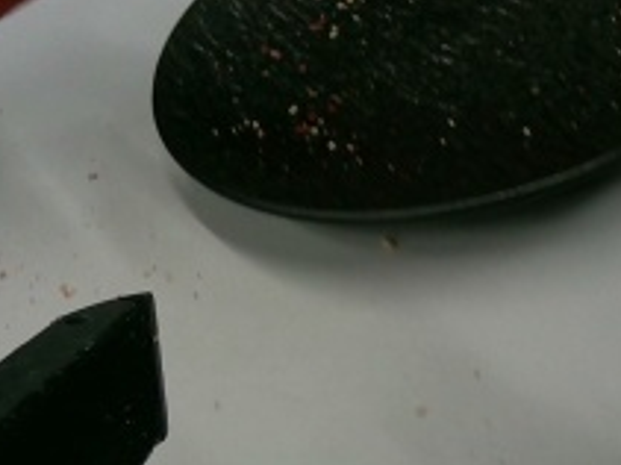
Check: the plate near column 484, row 45 nearer than 33 cm to camera? (Y/N)

Y.

What distance is the spot at column 484, row 463 from the camera at?

Roughly 13.0 cm.

Is the spot at column 30, row 460 nearer to the camera than the spot at column 607, row 439, or the other way round?

The spot at column 30, row 460.

How far off is the spot at column 133, row 27 from whoever took this picture?

Roughly 31.9 cm.

Verify: the spot at column 460, row 25 has smaller depth from the camera than the spot at column 416, row 319. (Y/N)

N.

